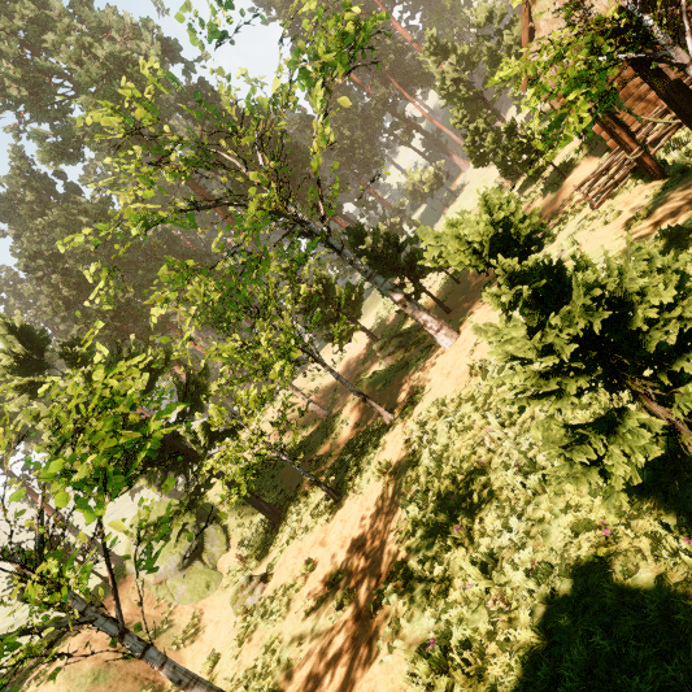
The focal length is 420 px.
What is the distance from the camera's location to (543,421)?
2767mm

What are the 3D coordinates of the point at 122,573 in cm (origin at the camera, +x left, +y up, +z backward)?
(1125, -1155, -2107)

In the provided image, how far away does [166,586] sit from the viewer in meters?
19.0

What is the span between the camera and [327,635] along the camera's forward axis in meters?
8.48

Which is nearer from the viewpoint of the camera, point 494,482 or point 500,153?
point 494,482

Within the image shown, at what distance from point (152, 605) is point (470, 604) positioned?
1824 cm

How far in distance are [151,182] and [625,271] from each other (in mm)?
11299

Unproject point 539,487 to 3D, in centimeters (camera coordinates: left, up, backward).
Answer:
(-278, -204, -573)

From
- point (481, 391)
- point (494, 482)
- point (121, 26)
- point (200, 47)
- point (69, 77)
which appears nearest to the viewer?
point (494, 482)

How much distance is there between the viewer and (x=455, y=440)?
974cm

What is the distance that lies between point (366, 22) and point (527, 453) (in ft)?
36.8

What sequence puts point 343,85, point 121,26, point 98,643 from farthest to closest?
point 343,85, point 121,26, point 98,643

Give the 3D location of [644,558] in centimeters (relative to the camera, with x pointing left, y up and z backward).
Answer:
(-289, -206, -378)

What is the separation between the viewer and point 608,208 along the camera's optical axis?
429 inches

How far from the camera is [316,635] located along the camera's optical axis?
29.2ft

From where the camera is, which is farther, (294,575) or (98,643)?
(98,643)

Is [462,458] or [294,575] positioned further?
[294,575]

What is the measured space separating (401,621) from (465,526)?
1.79 m

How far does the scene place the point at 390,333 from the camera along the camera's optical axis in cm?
2944

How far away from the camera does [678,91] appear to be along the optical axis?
6.60 metres

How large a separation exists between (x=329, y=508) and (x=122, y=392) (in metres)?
9.08

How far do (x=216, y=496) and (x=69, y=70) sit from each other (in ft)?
132

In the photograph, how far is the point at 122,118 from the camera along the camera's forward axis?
44.7ft
